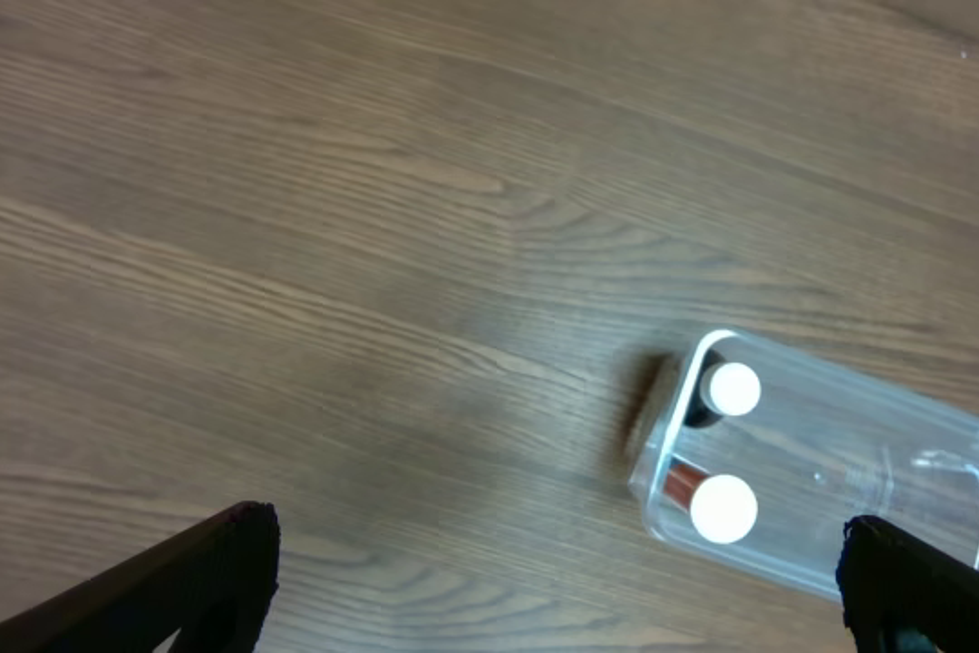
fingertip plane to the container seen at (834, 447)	0.299 m
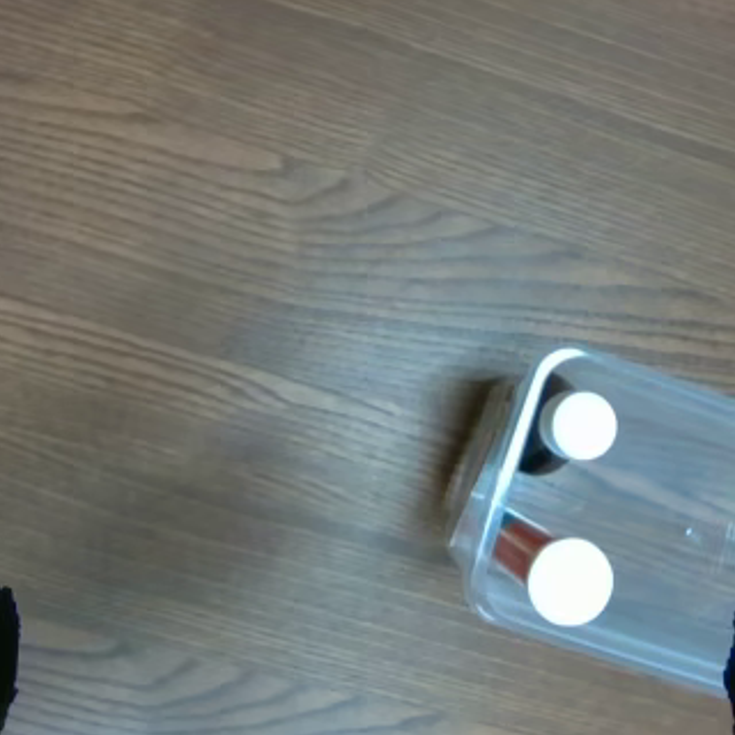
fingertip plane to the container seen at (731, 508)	0.298 m
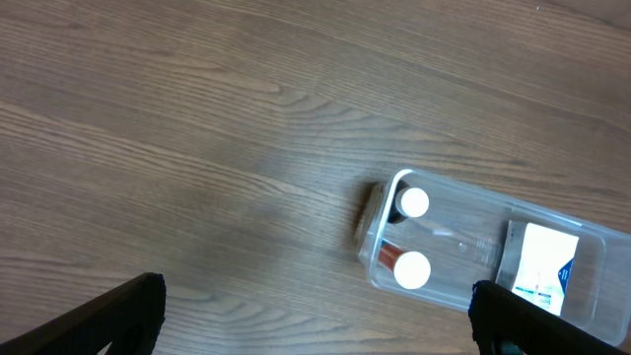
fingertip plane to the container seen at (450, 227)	0.301 m
